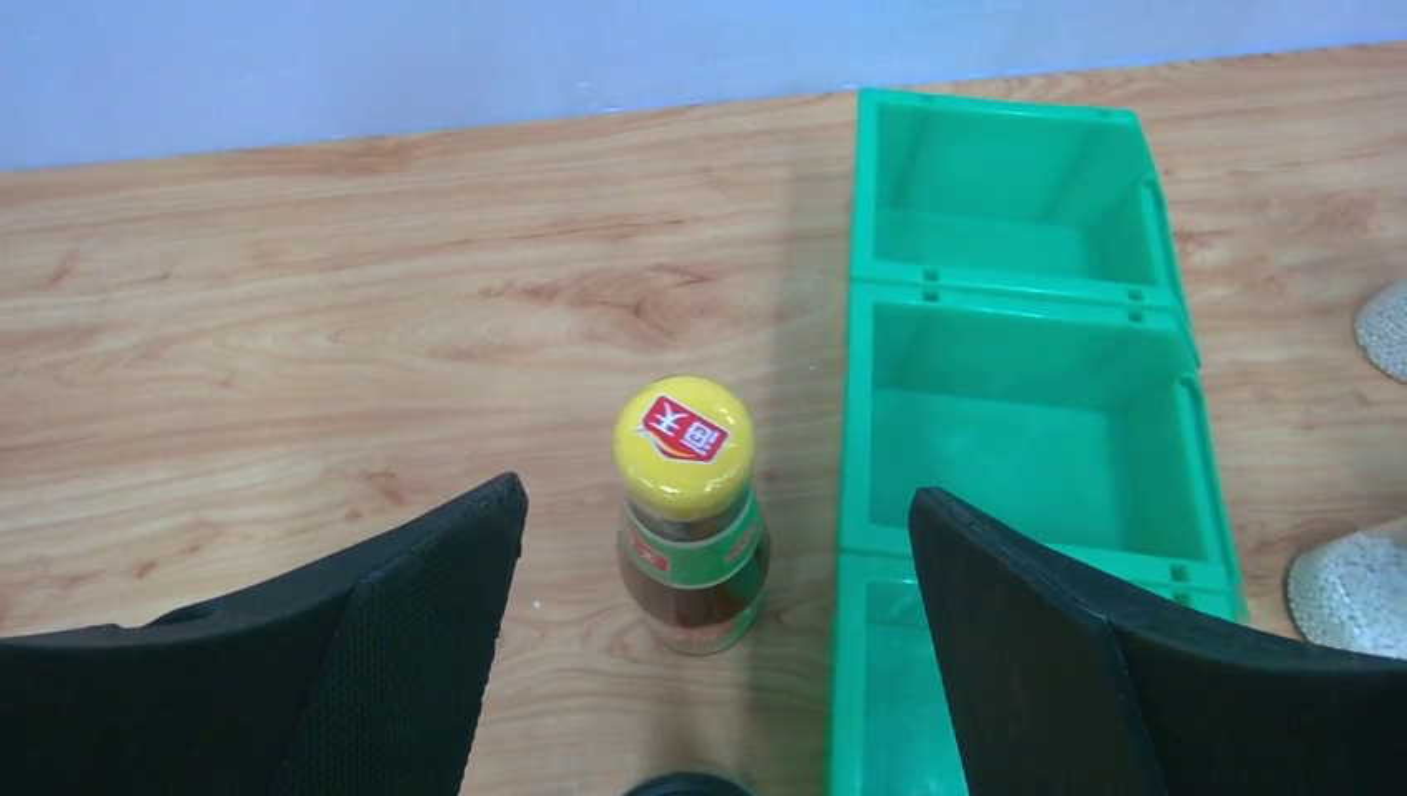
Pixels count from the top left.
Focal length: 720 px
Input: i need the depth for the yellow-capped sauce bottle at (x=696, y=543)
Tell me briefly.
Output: The yellow-capped sauce bottle at (x=696, y=543) sits 7.2 inches from the camera.
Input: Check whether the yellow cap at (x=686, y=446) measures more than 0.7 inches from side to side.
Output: Yep
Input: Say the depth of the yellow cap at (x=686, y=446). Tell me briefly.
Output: The z-distance from the camera to the yellow cap at (x=686, y=446) is 6.3 inches.
